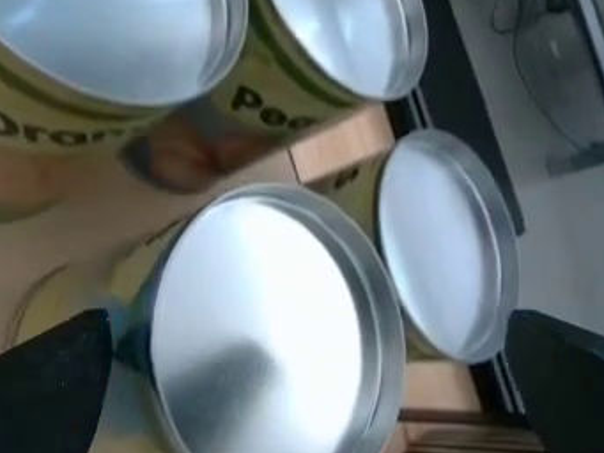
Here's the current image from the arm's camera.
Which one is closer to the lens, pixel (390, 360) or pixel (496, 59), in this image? The nearer to the camera, of pixel (390, 360) and pixel (496, 59), is pixel (390, 360).
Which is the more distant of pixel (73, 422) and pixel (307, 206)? As for pixel (73, 422) and pixel (307, 206), the farther away is pixel (307, 206).
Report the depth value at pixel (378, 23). Measured from the camera, pixel (378, 23) is 169 millimetres away.
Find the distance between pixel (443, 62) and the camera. The depth of pixel (443, 62) is 2163 millimetres.
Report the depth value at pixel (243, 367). Pixel (243, 367) sits 110 millimetres from the camera.
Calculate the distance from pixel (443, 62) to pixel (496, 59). Pixel (443, 62) and pixel (496, 59) are 488 millimetres apart.
